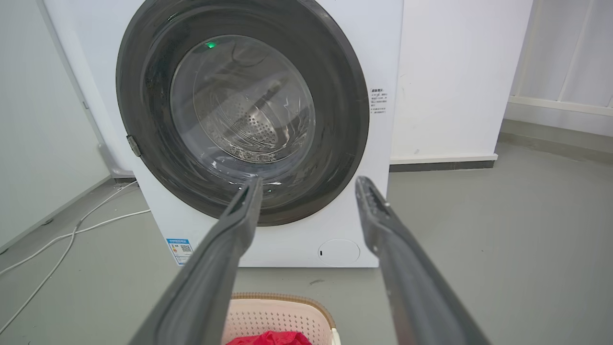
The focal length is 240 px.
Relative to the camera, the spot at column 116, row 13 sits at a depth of 40.6 cm.
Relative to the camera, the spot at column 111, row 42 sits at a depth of 42.6 cm.
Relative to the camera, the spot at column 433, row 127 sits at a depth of 105.8 cm.
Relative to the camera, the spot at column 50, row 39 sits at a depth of 98.7 cm.
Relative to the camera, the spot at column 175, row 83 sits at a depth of 46.2 cm.
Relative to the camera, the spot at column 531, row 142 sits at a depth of 128.2 cm.
